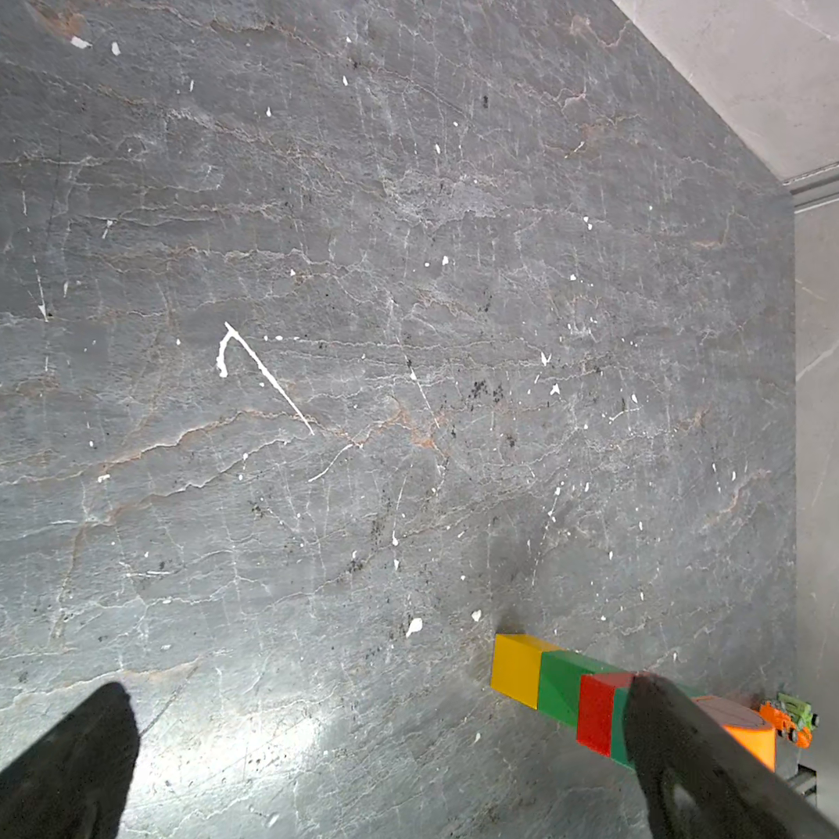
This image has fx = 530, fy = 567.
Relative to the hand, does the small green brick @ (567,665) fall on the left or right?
right
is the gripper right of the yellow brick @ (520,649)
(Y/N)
N
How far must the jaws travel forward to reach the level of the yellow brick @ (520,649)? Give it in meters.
0.175
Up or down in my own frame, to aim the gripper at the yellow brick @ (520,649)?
down
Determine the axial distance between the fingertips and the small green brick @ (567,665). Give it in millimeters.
146
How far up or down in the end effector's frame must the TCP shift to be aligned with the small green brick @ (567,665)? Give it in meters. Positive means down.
0.165
